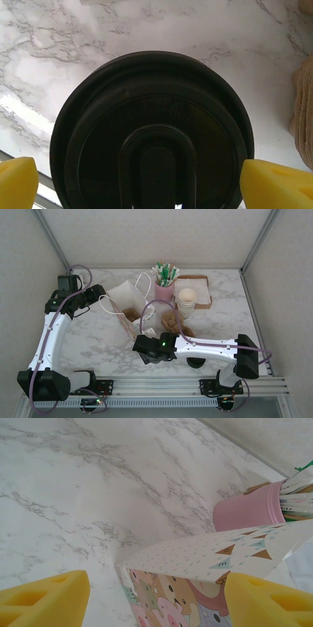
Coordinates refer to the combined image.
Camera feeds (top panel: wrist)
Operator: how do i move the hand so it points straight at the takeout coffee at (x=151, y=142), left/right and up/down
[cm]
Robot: 0.4 centimeters to the right, then 0.9 centimeters up.
